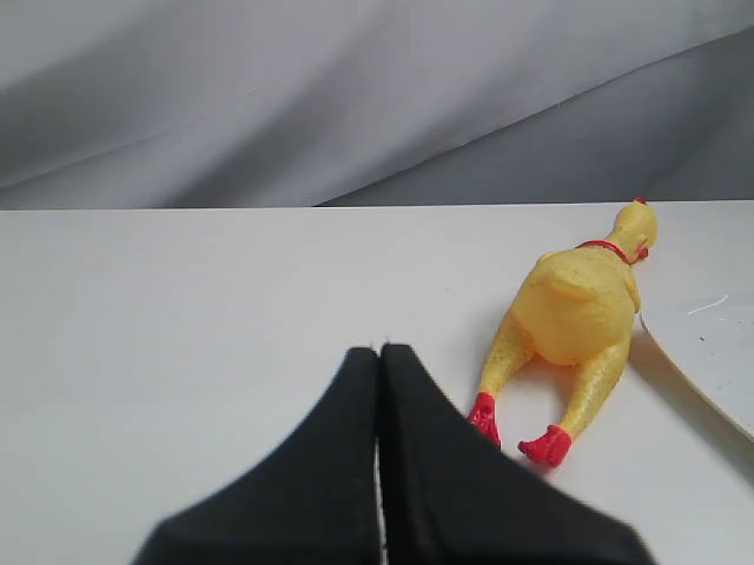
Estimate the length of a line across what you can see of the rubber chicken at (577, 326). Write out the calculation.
Physical span ~ 7.9 cm
Edges: (517, 293), (628, 354)
Apparent span = sqrt((628 - 517)**2 + (354 - 293)**2) = 127 px
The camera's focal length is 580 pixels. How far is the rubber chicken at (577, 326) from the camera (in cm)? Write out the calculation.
Depth = focal length * physical span / apparent span = 580 * 7.9 / 127 = 36.1 cm
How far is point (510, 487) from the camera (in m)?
0.066
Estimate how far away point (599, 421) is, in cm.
37.1
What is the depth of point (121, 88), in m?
0.741
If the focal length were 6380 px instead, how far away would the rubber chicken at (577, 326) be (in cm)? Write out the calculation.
Depth = focal length * physical span / apparent span = 6380 * 7.9 / 127 = 396.9 cm
